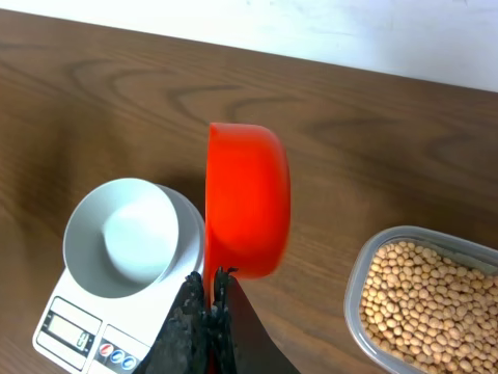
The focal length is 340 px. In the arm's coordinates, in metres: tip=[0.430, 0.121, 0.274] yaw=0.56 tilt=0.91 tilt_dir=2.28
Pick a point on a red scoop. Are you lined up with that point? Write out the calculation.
Red scoop: at (247, 203)
Spot straight below the gripper: (252, 341)
Error right in the image ≈ 0.016 m
Error up in the image ≈ 0.030 m
Image right, in the arm's axes = (cos(yaw), sin(yaw)) = (cos(0.56), sin(0.56)) = (0.847, 0.531)
Image up, in the arm's axes = (-sin(yaw), cos(yaw)) = (-0.531, 0.847)
Move = error right × image right + error up × image up = 0.016 × (0.847, 0.531) + 0.030 × (-0.531, 0.847) = (-0.002, 0.034) m
Target = tip + move = (0.430, 0.121) + (-0.002, 0.034) = (0.428, 0.155) m
Length of the move = √((-0.002)² + 0.034²) = 0.034 m
Lined up (within 0.02 m)? 0.034 ≥ 0.02, so no
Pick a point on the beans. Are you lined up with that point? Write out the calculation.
Beans: at (432, 302)
Spot straight below the gripper: (252, 341)
Error right in the image ≈ 0.153 m
Error up in the image ≈ 0.028 m
Image right, in the arm's axes = (cos(yaw), sin(yaw)) = (cos(0.56), sin(0.56)) = (0.847, 0.531)
Image up, in the arm's axes = (-sin(yaw), cos(yaw)) = (-0.531, 0.847)
Move = error right × image right + error up × image up = 0.153 × (0.847, 0.531) + 0.028 × (-0.531, 0.847) = (0.115, 0.105) m
Target = tip + move = (0.430, 0.121) + (0.115, 0.105) = (0.545, 0.226) m
Length of the move = √(0.115² + 0.105²) = 0.156 m
Lined up (within 0.02 m)? 0.156 ≥ 0.02, so no
